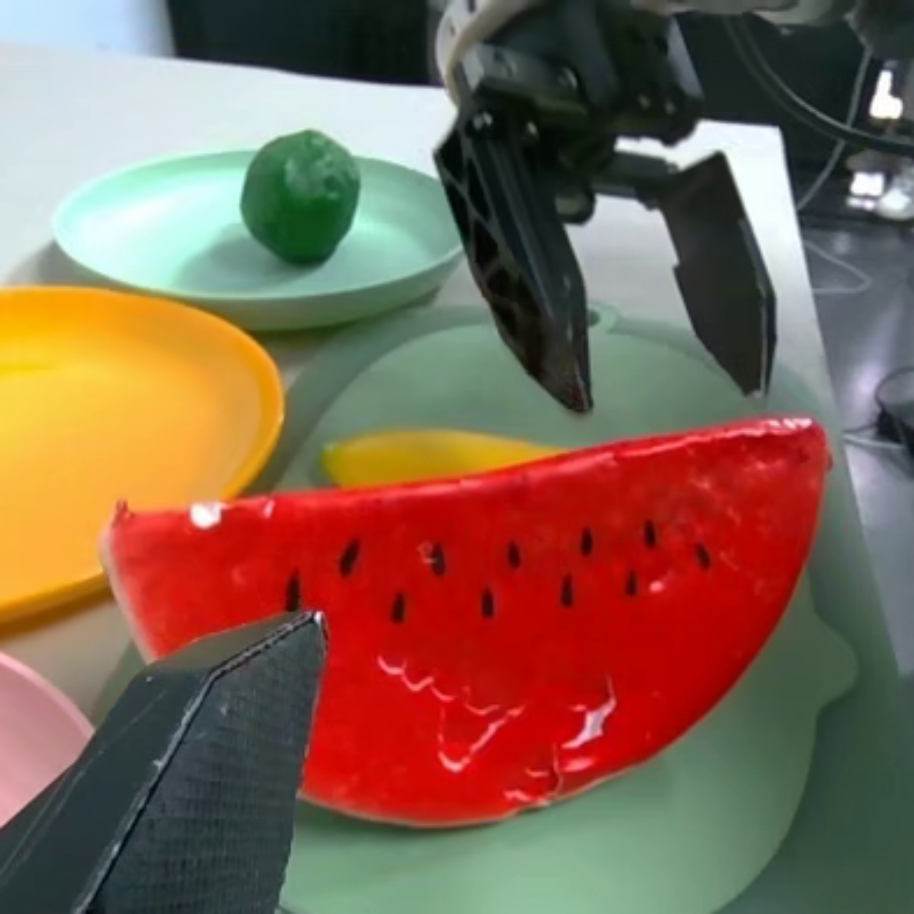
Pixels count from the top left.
### teleop here, will the small dark-green fruit fit between the pads at 1 inch open? Yes or no?
no

### Between the mint plate and the small dark-green fruit, what's the distance (inches)? Tell me briefly.
Estimated: 3.5 inches.

### For this image, determine the depth of the mint plate. [inches] Answer in a sentence.
I'd say 17.6 inches.

### What is the depth value of the small dark-green fruit (inches)? Tell me briefly.
Somewhere near 16.0 inches.

